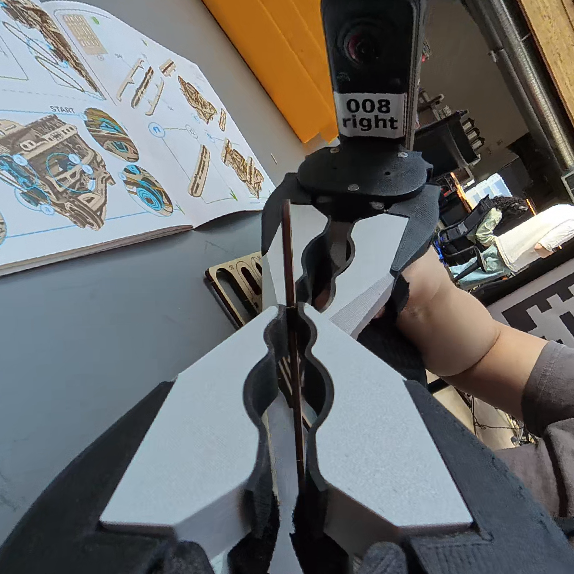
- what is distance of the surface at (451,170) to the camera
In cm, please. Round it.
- ~234 centimetres
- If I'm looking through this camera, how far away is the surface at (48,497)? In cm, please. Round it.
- ~7 centimetres
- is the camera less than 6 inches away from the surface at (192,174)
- nope
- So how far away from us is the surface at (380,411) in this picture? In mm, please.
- ~83 millimetres
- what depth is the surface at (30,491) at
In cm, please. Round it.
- ~11 centimetres
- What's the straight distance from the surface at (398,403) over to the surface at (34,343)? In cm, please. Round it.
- ~12 centimetres
